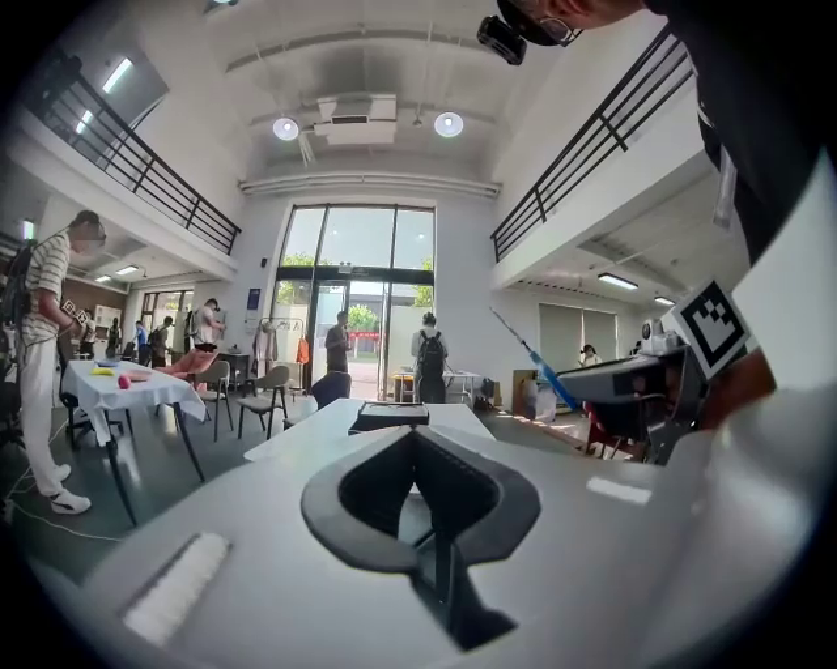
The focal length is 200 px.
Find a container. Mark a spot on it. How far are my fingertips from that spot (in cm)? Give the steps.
Where the fingertips would meet: pixel (427, 421), depth ≈ 11.0 cm
Container: pixel (389, 417), depth ≈ 63.3 cm
Ahead = object depth − fingertip depth = 63.3 − 11.0 = 52.3 cm
Right of the fingertips ≈ -9.2 cm
Down from the fingertips ≈ 24.2 cm
Straight-line distance = √(ahead² + right² + down²) = √(52.3² + (-9.2)² + 24.2²) = 58.4 cm
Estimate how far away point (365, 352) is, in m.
4.115
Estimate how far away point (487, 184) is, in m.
3.896
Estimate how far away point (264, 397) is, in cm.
177.4
